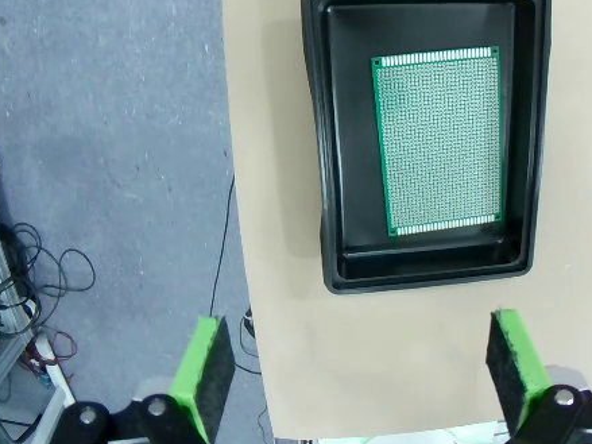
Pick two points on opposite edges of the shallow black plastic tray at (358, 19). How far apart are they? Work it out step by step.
Actual size: about 13.2 cm
Edges: (318, 137), (543, 128)
Apparent size = sqrt((543 - 318)^2 + (137 - 128)^2) = 225 px
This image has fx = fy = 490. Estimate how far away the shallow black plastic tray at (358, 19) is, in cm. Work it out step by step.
Depth = focal length * actual size / apparent size = 490 * 13.2 / 225 = 28.7 cm
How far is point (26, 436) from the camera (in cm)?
140.8
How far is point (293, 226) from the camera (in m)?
0.32
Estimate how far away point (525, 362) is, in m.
0.11
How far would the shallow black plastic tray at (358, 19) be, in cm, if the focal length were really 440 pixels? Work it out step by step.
Depth = focal length * actual size / apparent size = 440 * 13.2 / 225 = 25.8 cm
